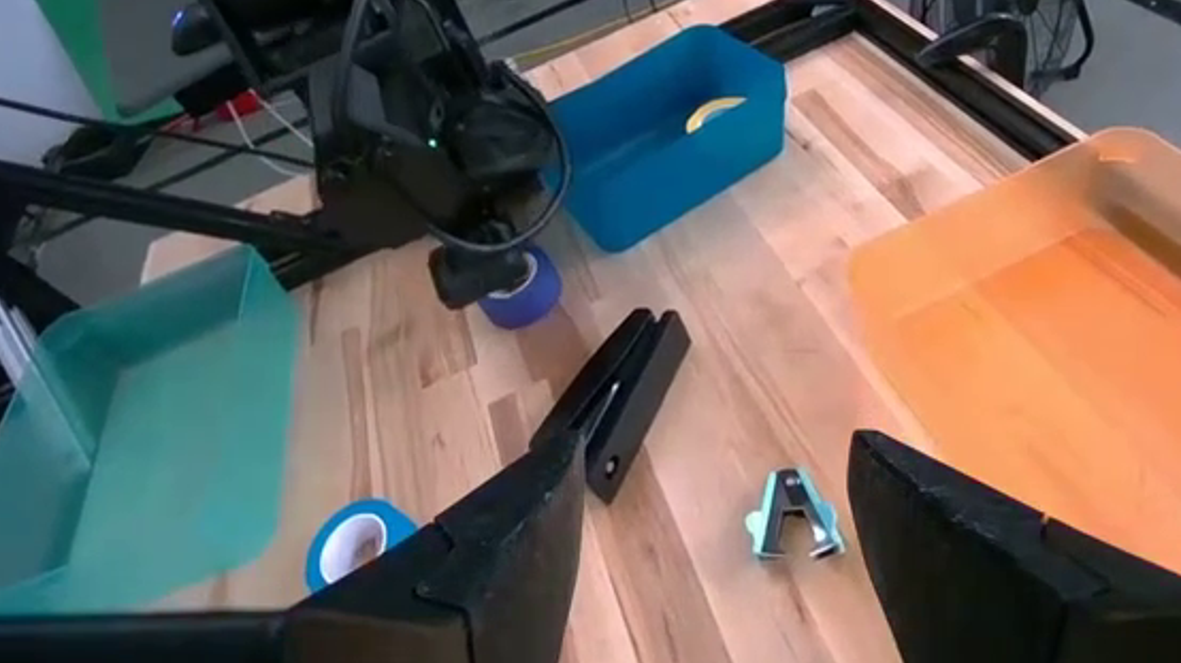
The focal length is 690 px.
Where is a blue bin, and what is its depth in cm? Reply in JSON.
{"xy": [651, 169], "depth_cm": 49.1}
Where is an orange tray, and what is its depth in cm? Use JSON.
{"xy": [1096, 308], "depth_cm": 39.1}
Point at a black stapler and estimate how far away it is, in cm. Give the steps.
Position in the image: (608, 406)
Endpoints: (582, 367), (654, 417)
Apparent size = sqrt((654 - 582)^2 + (417 - 367)^2) = 88 px
Real size: about 5.4 cm
Depth = focal length * real size / apparent size = 690 * 5.4 / 88 = 42.3 cm
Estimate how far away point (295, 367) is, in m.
0.543
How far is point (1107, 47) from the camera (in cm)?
175.2
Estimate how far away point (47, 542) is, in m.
0.477
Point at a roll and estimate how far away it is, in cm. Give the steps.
Position in the image: (365, 529)
Endpoints: (305, 566), (396, 510)
Apparent size = sqrt((396 - 305)^2 + (566 - 510)^2) = 107 px
Real size: about 5.9 cm
Depth = focal length * real size / apparent size = 690 * 5.9 / 107 = 38.0 cm
